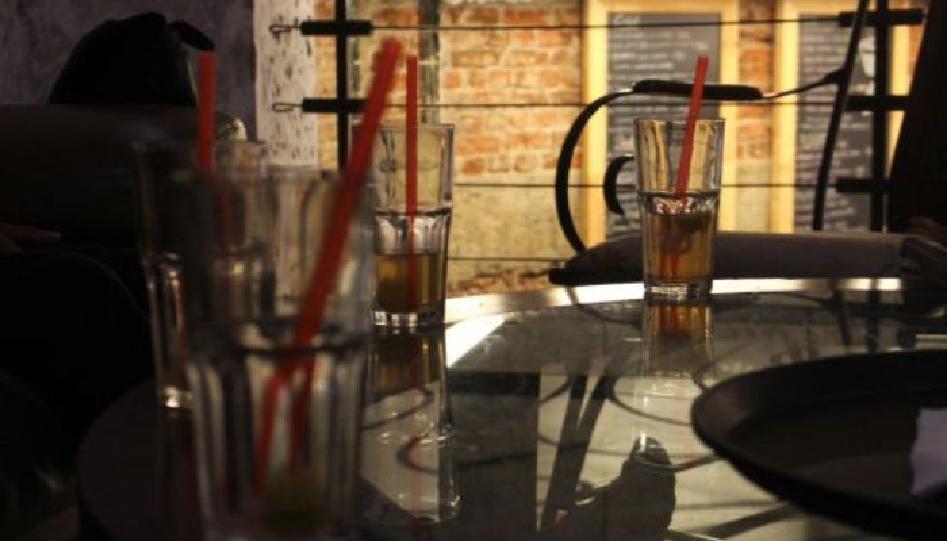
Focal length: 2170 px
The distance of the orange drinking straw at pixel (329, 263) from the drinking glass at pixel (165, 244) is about 0.336 m.
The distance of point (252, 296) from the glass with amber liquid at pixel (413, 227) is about 0.572 m.
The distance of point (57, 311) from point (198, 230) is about 0.832 m.
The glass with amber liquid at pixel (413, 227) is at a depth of 1.475 m.
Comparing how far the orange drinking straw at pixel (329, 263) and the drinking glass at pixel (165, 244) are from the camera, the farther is the drinking glass.
